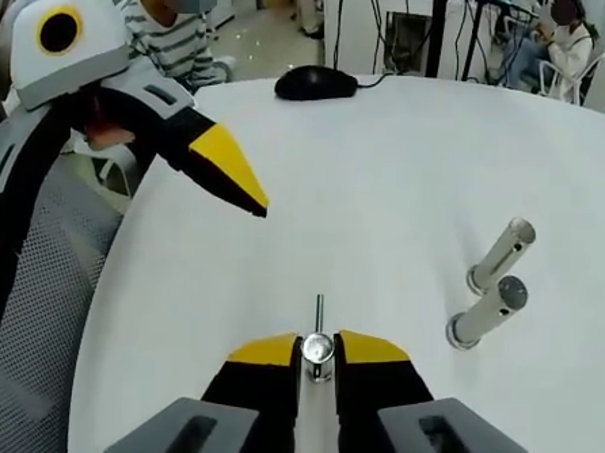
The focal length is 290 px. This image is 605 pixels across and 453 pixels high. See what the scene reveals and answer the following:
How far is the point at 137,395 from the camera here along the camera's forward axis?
0.14 meters

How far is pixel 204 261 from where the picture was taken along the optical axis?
209 millimetres

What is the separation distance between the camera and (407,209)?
227 millimetres

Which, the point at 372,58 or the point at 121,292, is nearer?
the point at 121,292

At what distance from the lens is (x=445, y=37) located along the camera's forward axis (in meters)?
1.39

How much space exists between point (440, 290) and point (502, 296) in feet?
0.24

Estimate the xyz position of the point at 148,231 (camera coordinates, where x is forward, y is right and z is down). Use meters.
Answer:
(0.230, -0.137, 0.006)

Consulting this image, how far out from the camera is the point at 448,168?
25.4cm

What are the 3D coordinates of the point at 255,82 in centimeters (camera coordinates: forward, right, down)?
(39.7, -7.3, -22.2)

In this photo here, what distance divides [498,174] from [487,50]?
6.325 feet

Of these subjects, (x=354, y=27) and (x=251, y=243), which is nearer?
(x=251, y=243)

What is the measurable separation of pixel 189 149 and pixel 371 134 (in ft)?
0.73

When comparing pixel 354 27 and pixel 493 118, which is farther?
pixel 354 27

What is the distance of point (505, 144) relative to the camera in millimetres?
276

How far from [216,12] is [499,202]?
14.604 ft

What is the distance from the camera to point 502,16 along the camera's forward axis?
162.7cm

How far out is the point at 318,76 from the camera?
333 millimetres

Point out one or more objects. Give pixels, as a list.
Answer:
- cotter pin (319, 315)
